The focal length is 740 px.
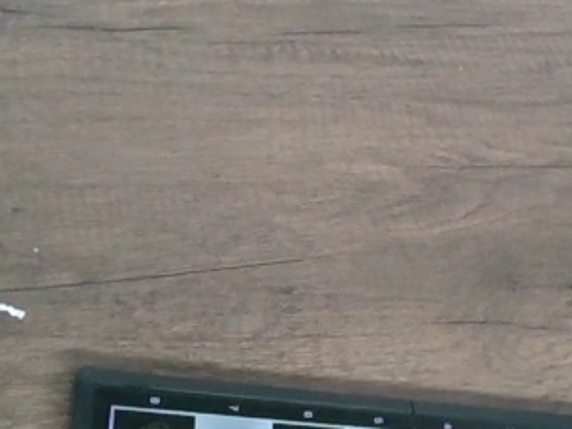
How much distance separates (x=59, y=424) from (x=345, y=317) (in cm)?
13.7

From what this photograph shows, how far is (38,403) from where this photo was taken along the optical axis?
0.919 feet

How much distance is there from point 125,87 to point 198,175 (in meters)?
0.058

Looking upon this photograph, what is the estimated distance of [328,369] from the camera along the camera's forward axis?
1.080 ft

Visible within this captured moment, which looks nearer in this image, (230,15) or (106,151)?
(106,151)

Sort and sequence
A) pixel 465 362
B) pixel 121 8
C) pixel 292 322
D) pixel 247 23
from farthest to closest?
pixel 247 23 → pixel 121 8 → pixel 465 362 → pixel 292 322

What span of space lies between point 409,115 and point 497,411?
0.170 m

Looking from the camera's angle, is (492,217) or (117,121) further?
(492,217)

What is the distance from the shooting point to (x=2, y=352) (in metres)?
0.284

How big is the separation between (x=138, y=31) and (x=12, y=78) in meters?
0.071

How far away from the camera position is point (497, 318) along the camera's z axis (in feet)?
1.229

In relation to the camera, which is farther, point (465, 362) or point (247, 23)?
point (247, 23)

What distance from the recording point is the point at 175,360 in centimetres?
30.7

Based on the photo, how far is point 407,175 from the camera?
0.397 meters

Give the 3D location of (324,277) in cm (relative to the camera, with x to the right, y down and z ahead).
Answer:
(1.8, 3.0, 35.1)

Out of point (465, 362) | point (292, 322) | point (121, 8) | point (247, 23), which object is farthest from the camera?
point (247, 23)

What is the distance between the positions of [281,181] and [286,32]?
0.097m

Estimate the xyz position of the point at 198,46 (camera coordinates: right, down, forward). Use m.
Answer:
(-0.046, -0.088, 0.390)

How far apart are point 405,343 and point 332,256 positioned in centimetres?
5.4

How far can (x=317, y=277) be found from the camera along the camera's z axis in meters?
0.349

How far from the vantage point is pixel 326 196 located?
1.225ft

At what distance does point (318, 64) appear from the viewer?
0.412m

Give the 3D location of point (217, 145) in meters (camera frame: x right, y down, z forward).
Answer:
(-0.034, -0.033, 0.365)
